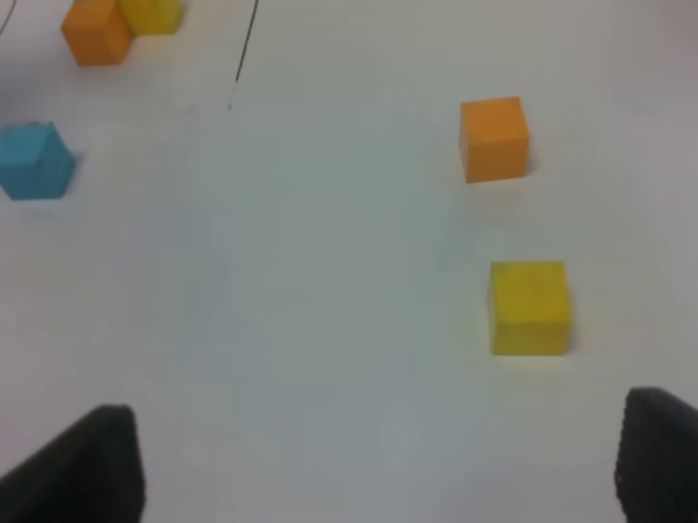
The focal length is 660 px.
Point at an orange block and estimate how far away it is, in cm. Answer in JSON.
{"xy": [495, 138], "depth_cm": 41.9}
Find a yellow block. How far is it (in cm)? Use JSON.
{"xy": [148, 16], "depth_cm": 55.3}
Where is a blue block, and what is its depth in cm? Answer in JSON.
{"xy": [37, 166], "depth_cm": 43.1}
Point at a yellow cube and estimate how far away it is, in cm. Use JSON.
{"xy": [529, 294], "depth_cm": 34.7}
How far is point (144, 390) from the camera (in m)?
0.36
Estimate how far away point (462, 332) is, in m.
0.38
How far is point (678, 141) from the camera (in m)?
0.46
